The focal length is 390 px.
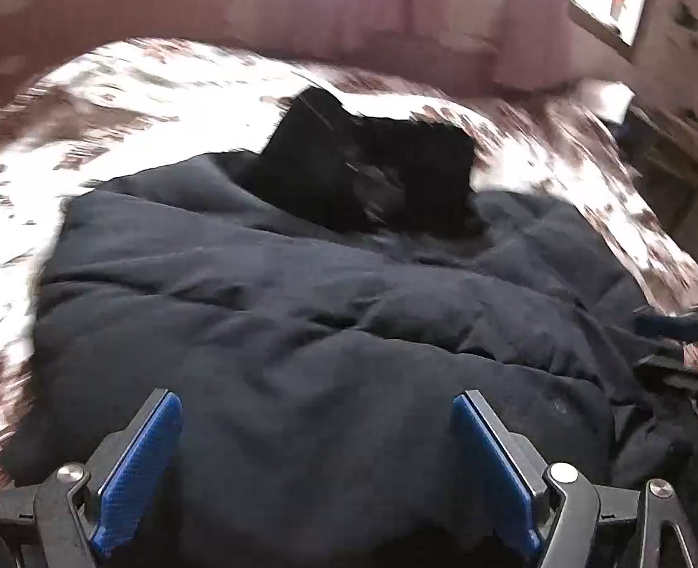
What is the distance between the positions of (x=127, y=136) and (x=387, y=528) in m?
0.452

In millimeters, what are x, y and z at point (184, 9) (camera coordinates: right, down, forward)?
(-412, -727, 750)

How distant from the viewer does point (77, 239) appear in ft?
0.645

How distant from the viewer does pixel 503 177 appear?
469mm

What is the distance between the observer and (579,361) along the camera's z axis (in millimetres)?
201

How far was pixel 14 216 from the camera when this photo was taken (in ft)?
1.046

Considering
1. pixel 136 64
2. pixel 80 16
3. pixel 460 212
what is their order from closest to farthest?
pixel 460 212 → pixel 136 64 → pixel 80 16

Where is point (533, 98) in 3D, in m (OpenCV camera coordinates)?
(0.674, -0.657, 1.143)

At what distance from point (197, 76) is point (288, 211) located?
47.0 centimetres

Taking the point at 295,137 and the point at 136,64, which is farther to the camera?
the point at 136,64

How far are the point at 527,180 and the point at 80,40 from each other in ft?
3.598

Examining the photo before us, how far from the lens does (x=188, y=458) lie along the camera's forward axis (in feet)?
0.393

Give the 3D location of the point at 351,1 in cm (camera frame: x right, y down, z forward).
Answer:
(2.4, -74.3, 81.2)

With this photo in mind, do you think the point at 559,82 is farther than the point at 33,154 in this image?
Yes

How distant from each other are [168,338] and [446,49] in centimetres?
122.4

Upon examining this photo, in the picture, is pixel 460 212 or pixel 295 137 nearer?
pixel 295 137

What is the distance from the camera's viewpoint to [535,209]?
37.9cm

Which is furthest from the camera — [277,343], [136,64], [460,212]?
[136,64]

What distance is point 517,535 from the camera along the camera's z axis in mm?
63

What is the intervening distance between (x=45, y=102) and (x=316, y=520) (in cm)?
69.3

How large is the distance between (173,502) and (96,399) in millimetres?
54

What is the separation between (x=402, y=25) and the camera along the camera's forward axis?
90.6 cm

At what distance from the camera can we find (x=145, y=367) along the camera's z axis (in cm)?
14.1
